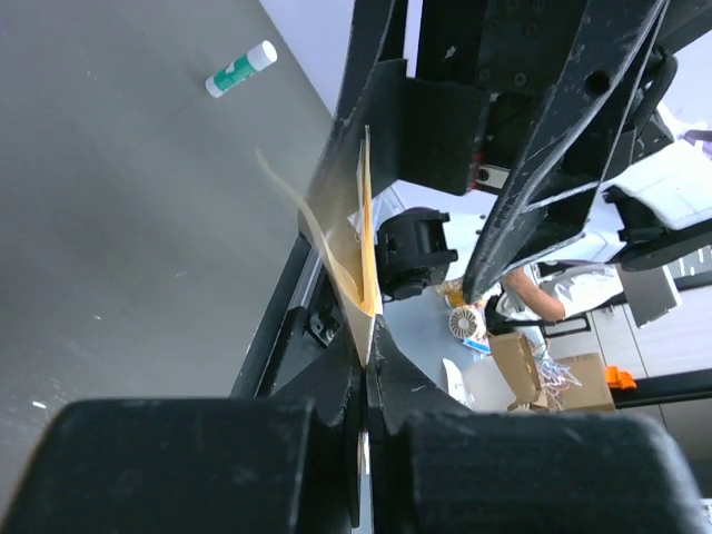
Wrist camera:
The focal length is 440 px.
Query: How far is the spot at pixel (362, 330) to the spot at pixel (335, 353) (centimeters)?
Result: 1.7 cm
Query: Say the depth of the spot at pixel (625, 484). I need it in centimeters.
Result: 2.9 cm
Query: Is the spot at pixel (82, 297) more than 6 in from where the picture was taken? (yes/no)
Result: yes
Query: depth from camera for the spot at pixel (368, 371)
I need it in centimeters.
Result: 9.4 cm
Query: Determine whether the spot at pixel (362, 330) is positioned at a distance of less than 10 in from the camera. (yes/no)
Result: yes
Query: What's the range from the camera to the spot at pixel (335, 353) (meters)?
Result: 0.105 m
